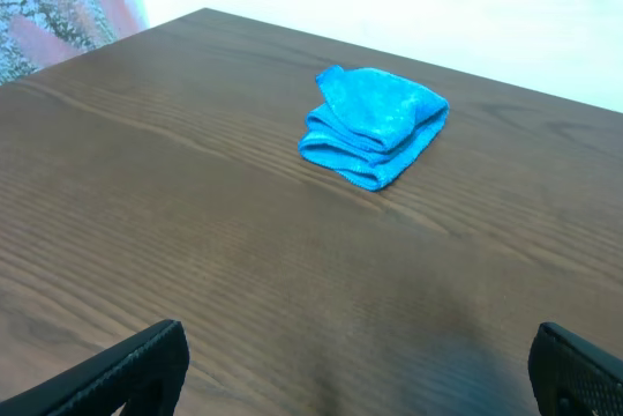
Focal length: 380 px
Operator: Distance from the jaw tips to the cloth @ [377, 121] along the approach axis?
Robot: 11.9 inches
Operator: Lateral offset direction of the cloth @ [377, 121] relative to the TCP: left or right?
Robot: right
